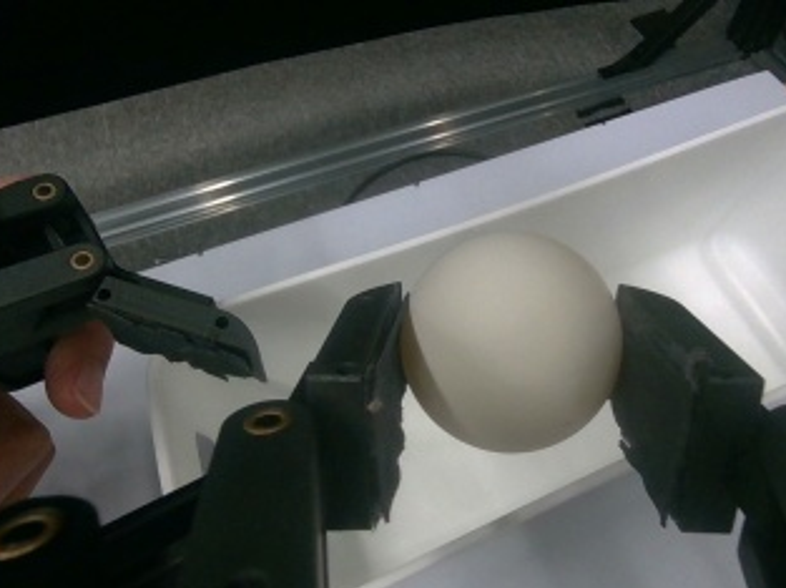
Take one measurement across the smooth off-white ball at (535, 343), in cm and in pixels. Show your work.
Real size: about 3.7 cm
Endpoints: (403, 343), (621, 343)
Apparent size = 621 - 403 = 218 px
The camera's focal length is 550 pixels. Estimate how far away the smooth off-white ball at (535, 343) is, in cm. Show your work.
Distance = focal length * real size / apparent size = 550 * 3.7 / 218 = 9.3 cm
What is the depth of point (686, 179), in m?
0.227
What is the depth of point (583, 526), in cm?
23.1
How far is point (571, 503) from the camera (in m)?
0.235
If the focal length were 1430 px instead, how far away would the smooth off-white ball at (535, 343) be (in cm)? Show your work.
Distance = focal length * real size / apparent size = 1430 * 3.7 / 218 = 24.3 cm
